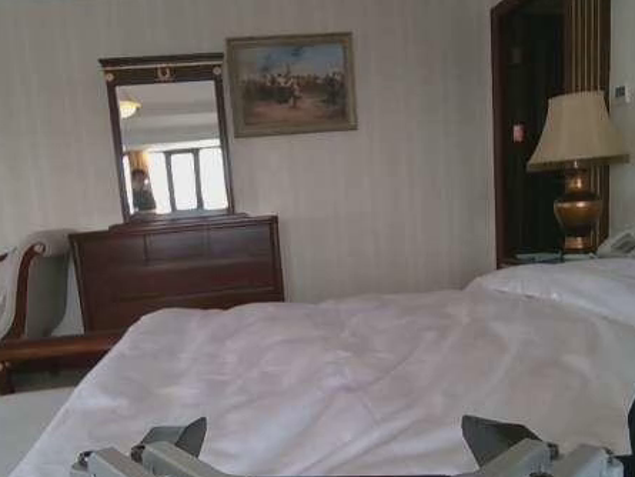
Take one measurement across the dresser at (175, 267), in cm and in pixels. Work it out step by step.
Real size ≈ 113.8 cm
Edge pixels: (78, 284), (278, 250)
Size in the image = √((278 − 78)² + (284 − 250)²) = 203 px
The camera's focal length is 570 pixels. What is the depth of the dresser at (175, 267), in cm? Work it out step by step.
Depth = focal length × real size ÷ size in the image = 570 × 113.8 ÷ 203 = 319.5 cm
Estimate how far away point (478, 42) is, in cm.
375.7
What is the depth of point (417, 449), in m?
0.686
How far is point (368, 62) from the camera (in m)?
3.669
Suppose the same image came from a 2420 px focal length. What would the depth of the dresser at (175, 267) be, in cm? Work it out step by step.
Depth = focal length × real size ÷ size in the image = 2420 × 113.8 ÷ 203 = 1356.6 cm
